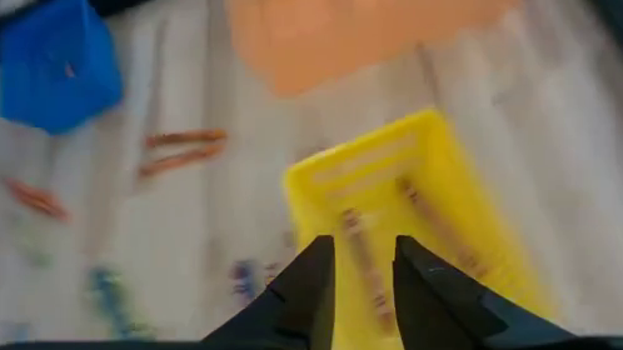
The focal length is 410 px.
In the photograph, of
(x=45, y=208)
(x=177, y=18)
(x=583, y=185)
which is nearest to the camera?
(x=583, y=185)

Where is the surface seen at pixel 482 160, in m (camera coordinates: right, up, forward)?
(0.127, 0.011, 0.297)

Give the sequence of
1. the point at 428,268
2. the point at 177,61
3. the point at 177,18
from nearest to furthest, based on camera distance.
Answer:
the point at 428,268, the point at 177,61, the point at 177,18

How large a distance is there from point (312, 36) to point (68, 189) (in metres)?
0.29

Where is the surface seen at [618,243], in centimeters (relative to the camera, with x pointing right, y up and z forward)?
(19.3, -4.3, 24.2)

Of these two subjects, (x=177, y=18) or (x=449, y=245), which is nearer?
(x=449, y=245)

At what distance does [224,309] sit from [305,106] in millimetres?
187

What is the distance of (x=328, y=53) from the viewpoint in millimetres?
347

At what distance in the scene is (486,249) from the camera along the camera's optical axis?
243 millimetres

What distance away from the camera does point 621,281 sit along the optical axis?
0.763ft

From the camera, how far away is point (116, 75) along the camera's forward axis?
1.551 ft

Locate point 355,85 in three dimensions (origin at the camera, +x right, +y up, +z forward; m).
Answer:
(0.040, 0.080, 0.366)

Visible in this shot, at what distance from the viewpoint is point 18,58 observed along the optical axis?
19.14 inches

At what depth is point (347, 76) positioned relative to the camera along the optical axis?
0.37m

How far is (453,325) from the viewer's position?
0.209ft

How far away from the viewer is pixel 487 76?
32.7cm

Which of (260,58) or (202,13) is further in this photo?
(202,13)

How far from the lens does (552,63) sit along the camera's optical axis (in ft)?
1.03

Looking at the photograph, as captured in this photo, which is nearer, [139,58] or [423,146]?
[423,146]

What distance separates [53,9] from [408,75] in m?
0.42

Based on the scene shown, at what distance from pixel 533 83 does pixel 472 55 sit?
56mm

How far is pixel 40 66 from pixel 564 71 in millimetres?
560

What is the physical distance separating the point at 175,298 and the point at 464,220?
9.07 inches
